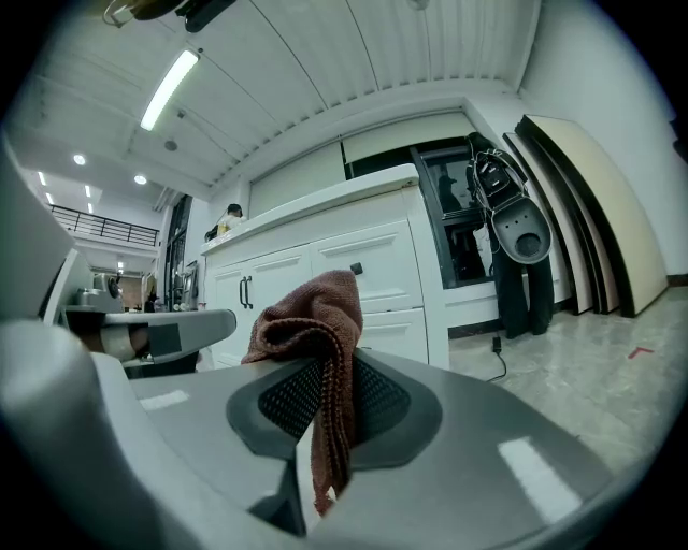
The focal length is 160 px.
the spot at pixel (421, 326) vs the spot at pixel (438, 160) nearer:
spot at pixel (421, 326)
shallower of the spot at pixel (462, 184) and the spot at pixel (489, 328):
spot at pixel (489, 328)
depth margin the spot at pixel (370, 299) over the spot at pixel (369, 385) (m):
0.332
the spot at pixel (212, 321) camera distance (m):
0.105
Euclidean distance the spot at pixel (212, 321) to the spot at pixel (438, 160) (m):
2.233
